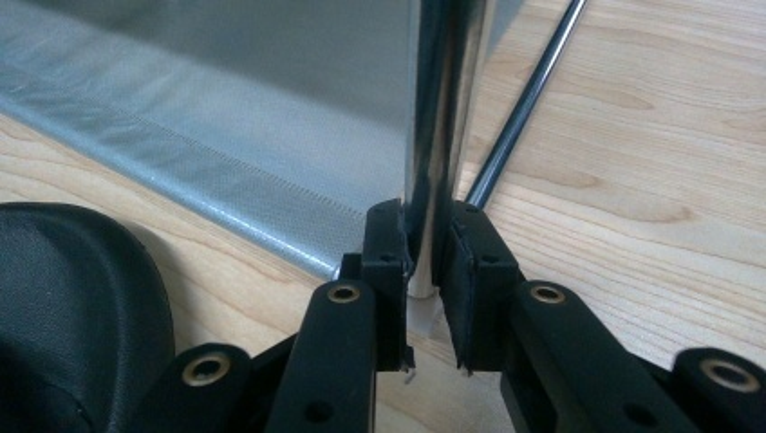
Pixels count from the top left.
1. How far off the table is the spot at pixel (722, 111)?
It's 0.0 centimeters up.
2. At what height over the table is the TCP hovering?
The drop is 3.0 centimeters.
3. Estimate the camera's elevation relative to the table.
The camera is at 12.6 centimeters.
